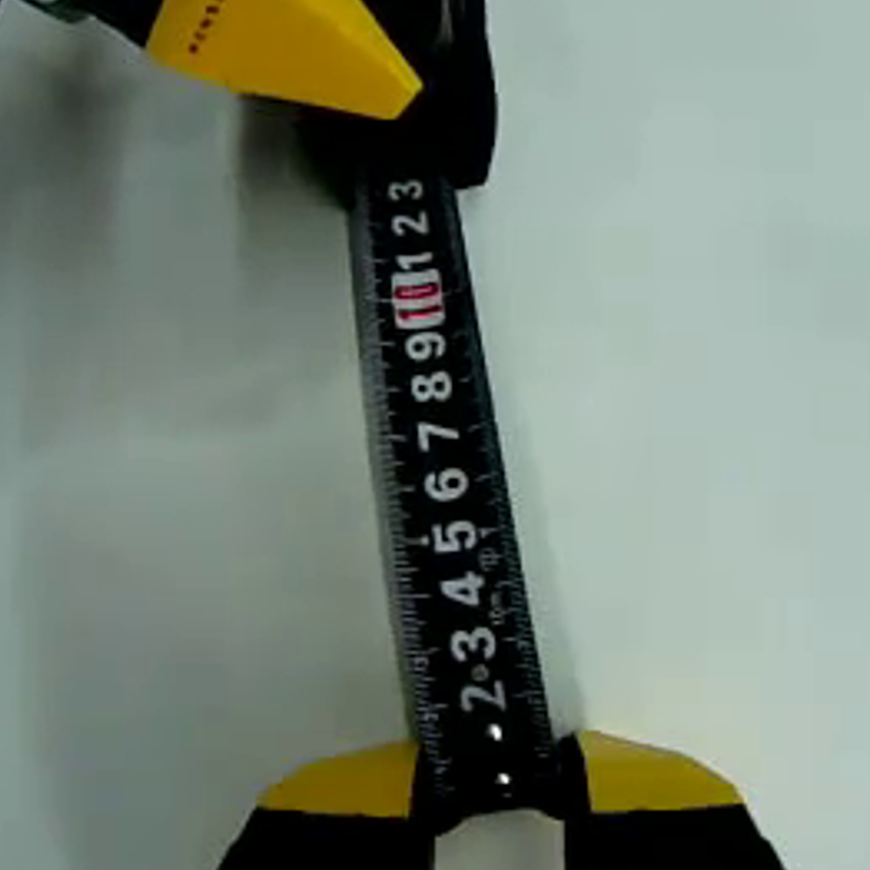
Q1. Does the black tape measure at [463, 615] fit in 1 cm of space side to side?
A1. nope

